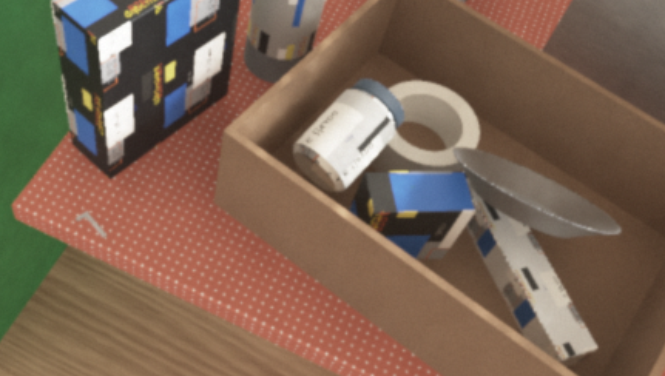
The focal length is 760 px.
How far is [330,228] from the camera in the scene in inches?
25.87

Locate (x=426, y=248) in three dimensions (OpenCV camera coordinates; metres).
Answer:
(0.090, 0.060, 0.747)

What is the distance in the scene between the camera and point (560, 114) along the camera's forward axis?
820 mm

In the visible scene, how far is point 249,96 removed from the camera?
2.760ft

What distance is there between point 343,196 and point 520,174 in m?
0.18

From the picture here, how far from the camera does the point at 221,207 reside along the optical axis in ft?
2.47

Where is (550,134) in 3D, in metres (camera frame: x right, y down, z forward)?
(0.231, -0.056, 0.845)

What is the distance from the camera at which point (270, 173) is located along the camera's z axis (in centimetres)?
65.7

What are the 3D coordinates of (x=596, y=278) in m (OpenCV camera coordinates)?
(0.265, 0.092, 0.797)

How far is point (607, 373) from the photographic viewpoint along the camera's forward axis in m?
0.72

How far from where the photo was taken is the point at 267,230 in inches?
28.57

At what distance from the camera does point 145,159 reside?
2.519 feet

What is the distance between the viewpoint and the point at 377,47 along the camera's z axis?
89.7 cm
